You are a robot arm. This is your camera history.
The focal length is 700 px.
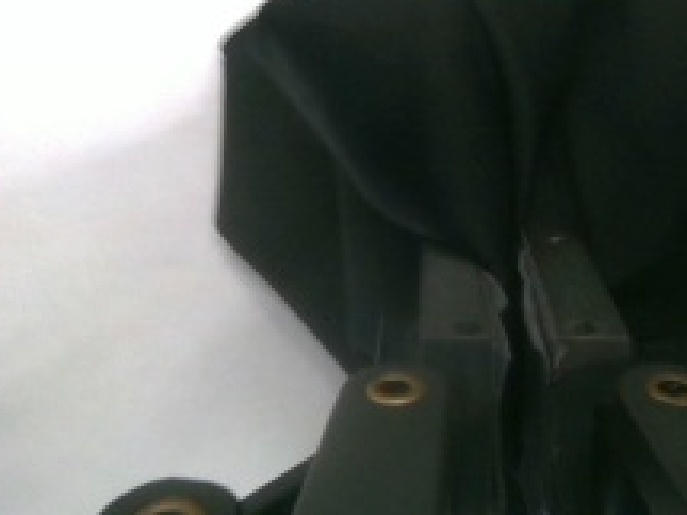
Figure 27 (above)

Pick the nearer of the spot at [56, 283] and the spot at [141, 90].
The spot at [56, 283]
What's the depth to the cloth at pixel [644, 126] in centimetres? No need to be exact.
14 centimeters
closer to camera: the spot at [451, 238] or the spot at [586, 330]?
The spot at [586, 330]
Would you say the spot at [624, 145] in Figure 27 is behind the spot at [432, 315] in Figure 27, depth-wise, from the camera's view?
Yes
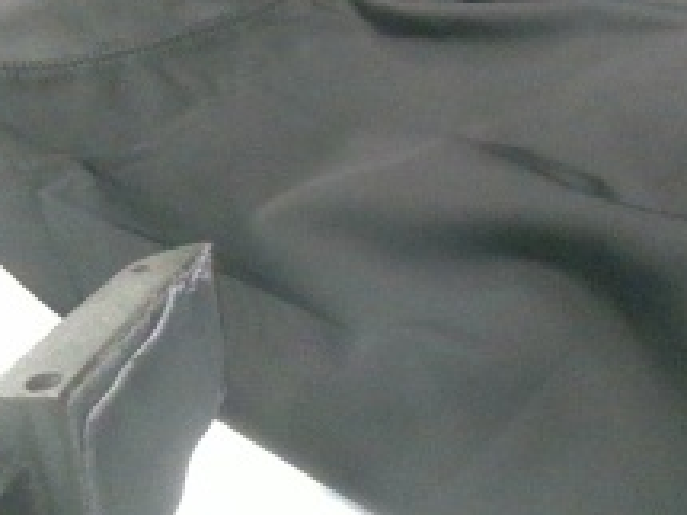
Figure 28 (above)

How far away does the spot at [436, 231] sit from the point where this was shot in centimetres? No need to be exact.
18 centimeters
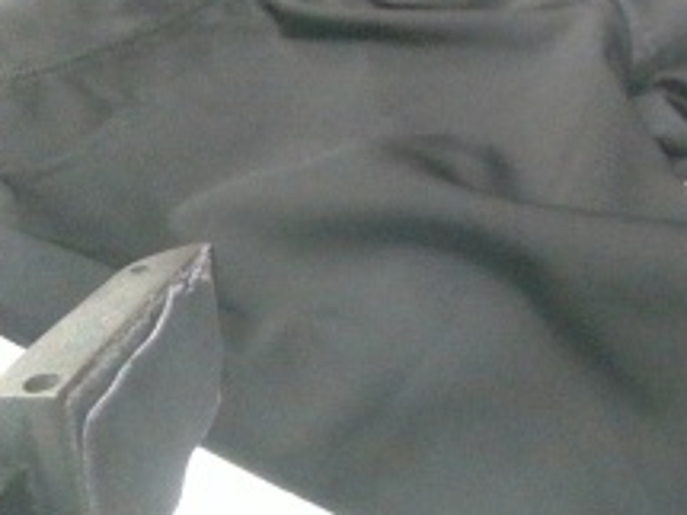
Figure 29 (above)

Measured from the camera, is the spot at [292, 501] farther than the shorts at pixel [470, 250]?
No
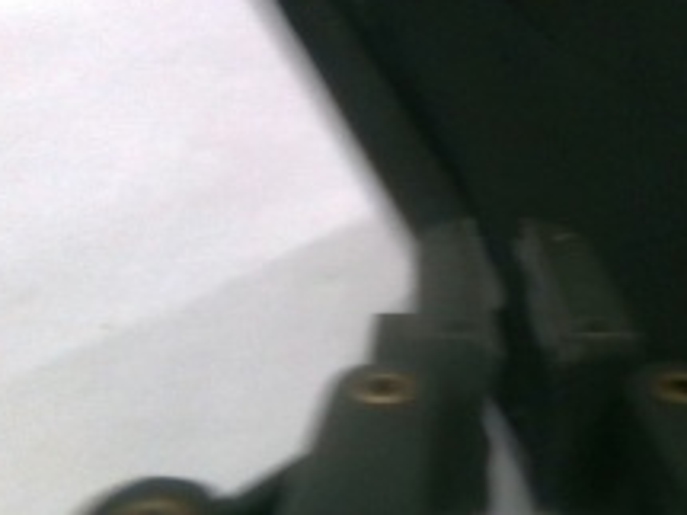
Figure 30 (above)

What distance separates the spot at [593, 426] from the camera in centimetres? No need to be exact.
7 centimeters
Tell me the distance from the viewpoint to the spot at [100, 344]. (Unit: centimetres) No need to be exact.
11 centimeters
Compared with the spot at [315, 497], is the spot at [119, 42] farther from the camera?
Yes
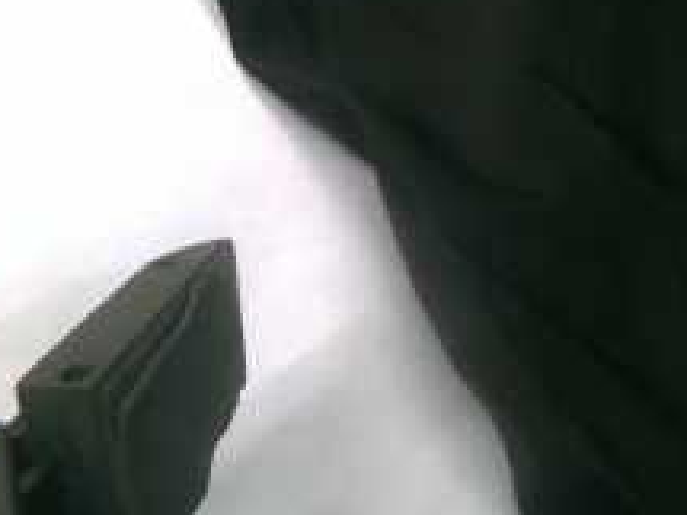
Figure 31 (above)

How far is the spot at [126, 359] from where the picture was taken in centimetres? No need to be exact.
7 centimeters
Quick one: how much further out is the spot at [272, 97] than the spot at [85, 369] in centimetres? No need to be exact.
9 centimeters
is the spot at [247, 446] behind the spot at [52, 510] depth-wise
Yes
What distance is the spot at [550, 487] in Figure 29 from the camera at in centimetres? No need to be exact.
15 centimeters
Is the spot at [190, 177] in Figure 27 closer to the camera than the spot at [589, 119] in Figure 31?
No
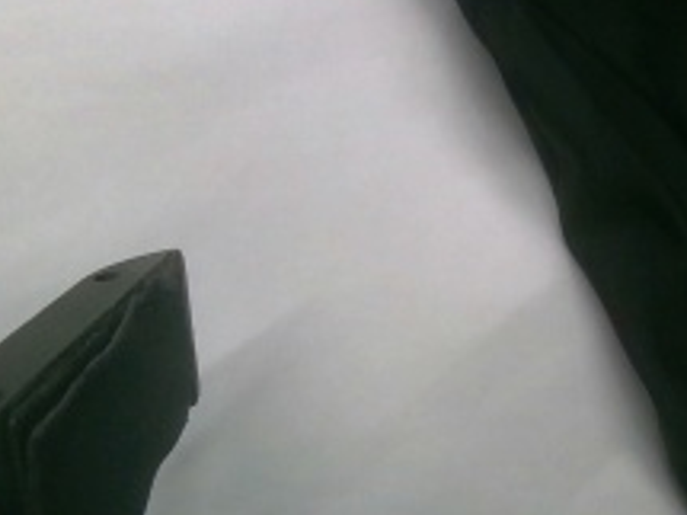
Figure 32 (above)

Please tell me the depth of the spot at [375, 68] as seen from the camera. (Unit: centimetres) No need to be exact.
15 centimeters
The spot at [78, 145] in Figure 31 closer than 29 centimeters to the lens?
Yes
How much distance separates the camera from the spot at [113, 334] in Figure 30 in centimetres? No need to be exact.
11 centimeters
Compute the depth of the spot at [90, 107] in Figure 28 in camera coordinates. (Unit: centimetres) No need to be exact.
20 centimeters
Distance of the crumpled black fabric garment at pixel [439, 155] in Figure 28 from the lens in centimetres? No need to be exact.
19 centimeters
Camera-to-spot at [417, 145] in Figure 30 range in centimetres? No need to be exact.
11 centimeters
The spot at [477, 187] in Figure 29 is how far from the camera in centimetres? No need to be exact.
20 centimeters
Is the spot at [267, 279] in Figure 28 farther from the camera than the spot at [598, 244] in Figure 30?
Yes
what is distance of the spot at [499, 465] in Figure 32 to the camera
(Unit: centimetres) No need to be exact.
11 centimeters
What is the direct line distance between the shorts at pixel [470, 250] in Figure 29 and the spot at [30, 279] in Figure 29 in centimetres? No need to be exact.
11 centimeters
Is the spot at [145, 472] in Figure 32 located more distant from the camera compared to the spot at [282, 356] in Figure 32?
No
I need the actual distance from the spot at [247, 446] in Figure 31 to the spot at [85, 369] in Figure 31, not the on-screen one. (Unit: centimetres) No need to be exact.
6 centimeters
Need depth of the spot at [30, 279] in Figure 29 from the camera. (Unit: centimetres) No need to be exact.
18 centimeters
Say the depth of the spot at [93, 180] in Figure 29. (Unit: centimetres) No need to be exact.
20 centimeters
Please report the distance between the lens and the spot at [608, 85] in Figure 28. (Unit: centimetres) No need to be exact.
21 centimeters
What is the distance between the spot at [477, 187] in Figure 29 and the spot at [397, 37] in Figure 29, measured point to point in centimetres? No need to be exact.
7 centimeters
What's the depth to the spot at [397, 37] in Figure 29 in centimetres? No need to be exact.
24 centimeters
